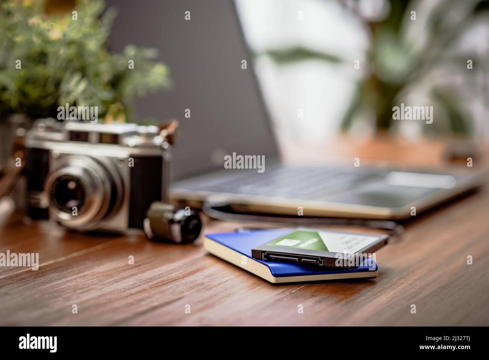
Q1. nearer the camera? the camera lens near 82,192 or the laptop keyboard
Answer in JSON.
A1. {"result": "camera lens"}

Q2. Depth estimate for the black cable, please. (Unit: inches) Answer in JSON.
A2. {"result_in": 29.7}

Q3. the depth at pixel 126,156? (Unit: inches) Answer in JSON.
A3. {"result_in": 27.5}

